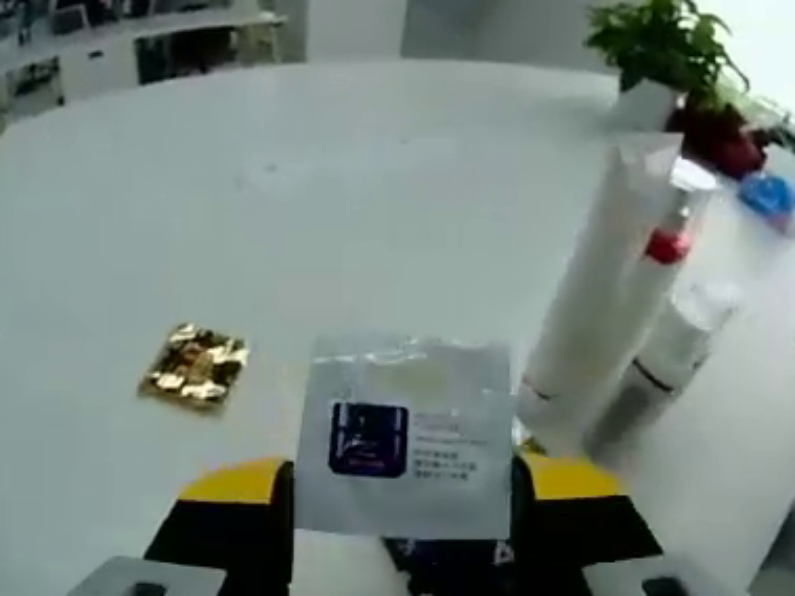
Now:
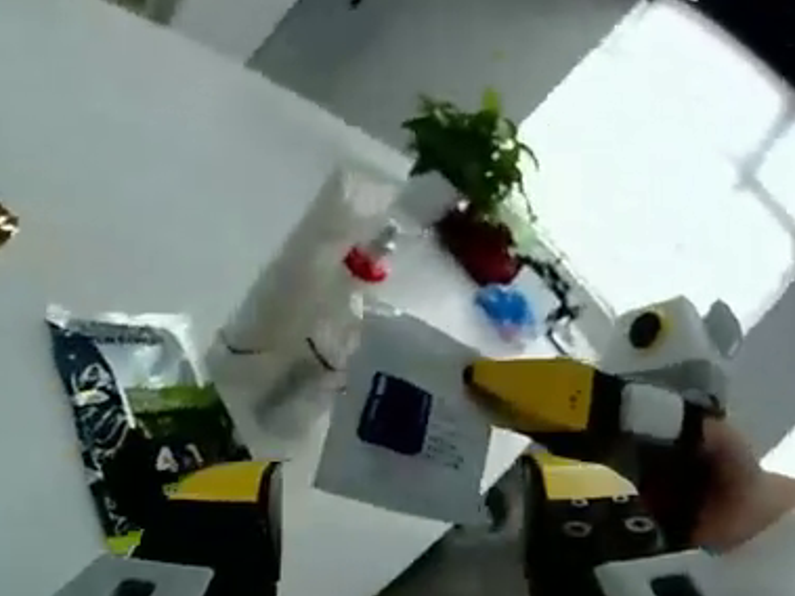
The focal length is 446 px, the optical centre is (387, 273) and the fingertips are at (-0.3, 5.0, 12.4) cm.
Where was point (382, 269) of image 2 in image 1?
[686, 241]
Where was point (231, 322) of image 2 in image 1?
[536, 365]
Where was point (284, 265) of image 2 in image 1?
[584, 286]
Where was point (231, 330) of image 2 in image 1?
[538, 374]
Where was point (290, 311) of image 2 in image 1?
[603, 335]
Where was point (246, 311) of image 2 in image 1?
[552, 349]
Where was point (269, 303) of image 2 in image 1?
[577, 337]
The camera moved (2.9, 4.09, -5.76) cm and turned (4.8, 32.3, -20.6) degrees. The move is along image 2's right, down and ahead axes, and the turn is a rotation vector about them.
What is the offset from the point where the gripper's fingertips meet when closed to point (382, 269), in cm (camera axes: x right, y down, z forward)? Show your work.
In image 1: (686, 241)
Lens distortion: too large to triangulate
Estimated depth ~ 32.0 cm
Right of the camera = (x - centre x) * depth / focal length = (382 - 387) * 32.0 / 446 = -0.4 cm
Down from the camera = (y - centre y) * depth / focal length = (269 - 273) * 32.0 / 446 = -0.3 cm
Offset = (right, down, depth) - fingertips = (-0.4, -0.3, 32.0) - (-0.3, 5.0, 12.4) = (-0.1, -5.3, 19.6) cm
Between the fingers? no
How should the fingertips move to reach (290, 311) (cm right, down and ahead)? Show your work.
In image 1: (603, 335)
Lens distortion: too large to triangulate
Estimated depth ~ 28.8 cm
Right of the camera = (x - centre x) * depth / focal length = (290 - 387) * 28.8 / 446 = -6.3 cm
Down from the camera = (y - centre y) * depth / focal length = (311 - 273) * 28.8 / 446 = 2.5 cm
Offset = (right, down, depth) - fingertips = (-6.3, 2.5, 28.8) - (-0.3, 5.0, 12.4) = (-6.0, -2.5, 16.4) cm
Between the fingers? no
